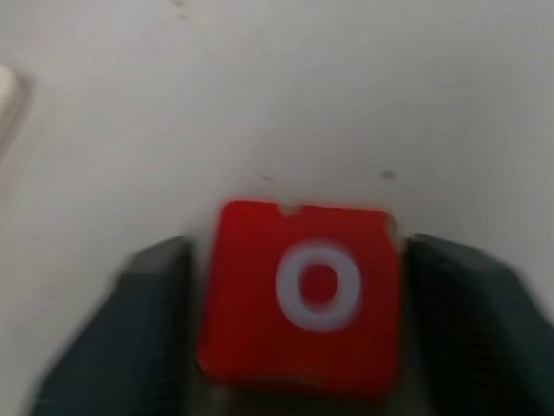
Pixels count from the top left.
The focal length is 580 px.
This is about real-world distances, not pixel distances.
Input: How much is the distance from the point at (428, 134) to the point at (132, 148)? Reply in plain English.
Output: The point at (428, 134) and the point at (132, 148) sit about 0.058 m from each other.
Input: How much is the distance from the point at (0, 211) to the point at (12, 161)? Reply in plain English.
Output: The point at (0, 211) and the point at (12, 161) sit about 0.011 m from each other.
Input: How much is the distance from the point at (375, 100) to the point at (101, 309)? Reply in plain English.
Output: The point at (375, 100) and the point at (101, 309) sit about 0.067 m from each other.
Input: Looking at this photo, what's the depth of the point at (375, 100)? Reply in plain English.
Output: From where the picture was taken, the point at (375, 100) is about 0.117 m away.
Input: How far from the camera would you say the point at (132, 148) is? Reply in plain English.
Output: Relative to the camera, the point at (132, 148) sits at a depth of 0.113 m.
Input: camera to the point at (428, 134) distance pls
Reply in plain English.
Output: Measured from the camera, the point at (428, 134) is 0.112 m away.
